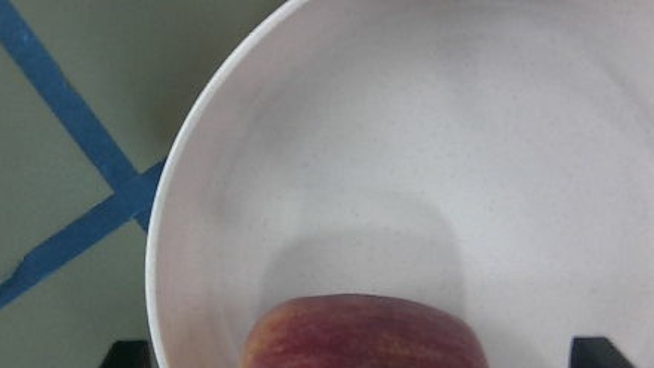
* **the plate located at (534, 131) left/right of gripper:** right
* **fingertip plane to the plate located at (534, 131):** 7 cm
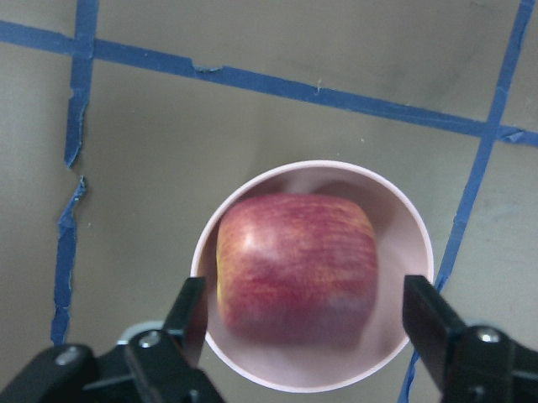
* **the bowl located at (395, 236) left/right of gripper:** right
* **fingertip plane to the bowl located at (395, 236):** 6 cm
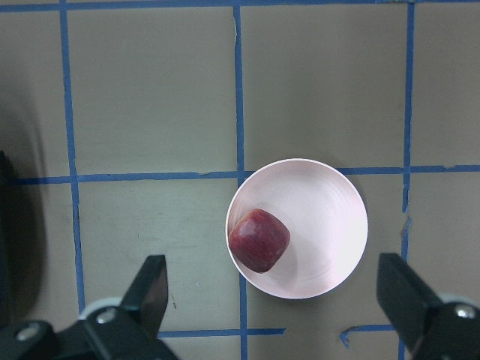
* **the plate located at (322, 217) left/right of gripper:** right
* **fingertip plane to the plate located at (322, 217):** 34 cm
